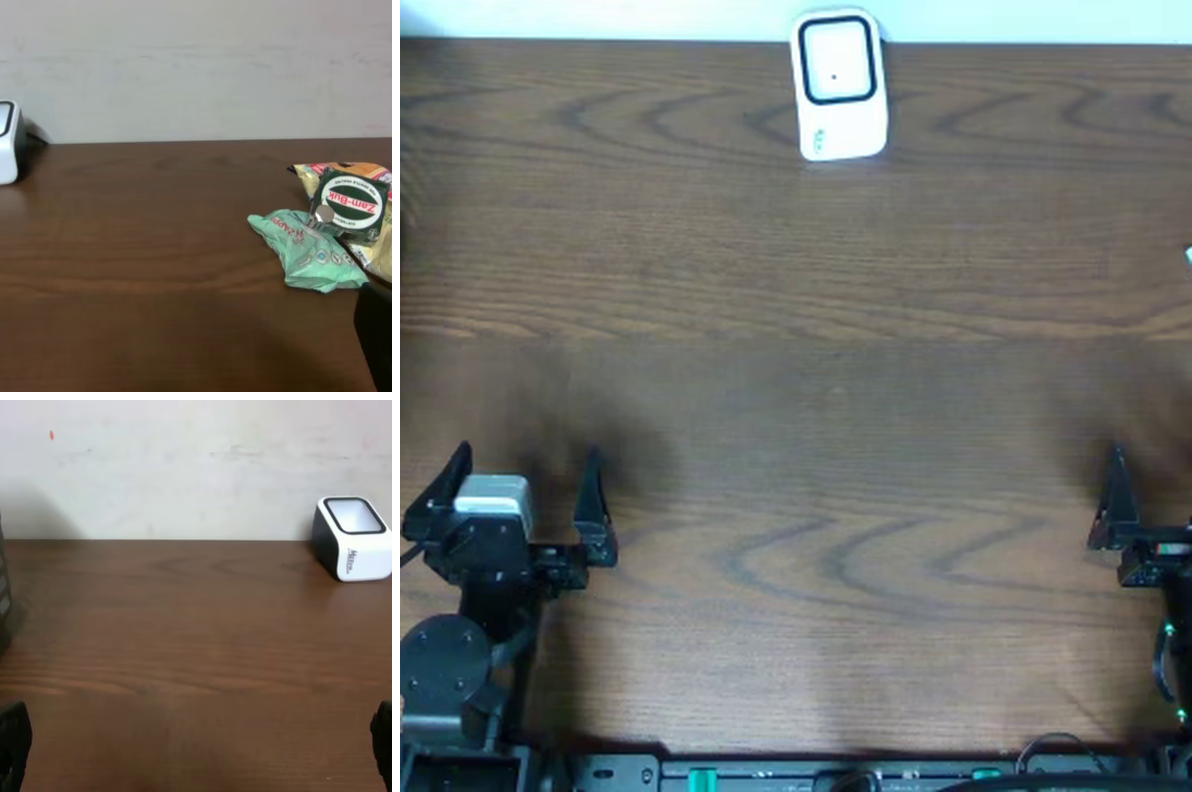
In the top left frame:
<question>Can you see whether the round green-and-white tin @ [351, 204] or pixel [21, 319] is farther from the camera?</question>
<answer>the round green-and-white tin @ [351, 204]</answer>
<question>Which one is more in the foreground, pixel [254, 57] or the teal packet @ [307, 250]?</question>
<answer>the teal packet @ [307, 250]</answer>
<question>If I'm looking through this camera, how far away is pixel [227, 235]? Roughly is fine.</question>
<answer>approx. 40 centimeters</answer>
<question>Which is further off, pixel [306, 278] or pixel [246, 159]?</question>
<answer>pixel [246, 159]</answer>
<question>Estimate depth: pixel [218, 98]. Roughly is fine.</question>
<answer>approx. 59 centimeters</answer>
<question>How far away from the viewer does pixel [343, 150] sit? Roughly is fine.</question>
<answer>approx. 60 centimeters</answer>
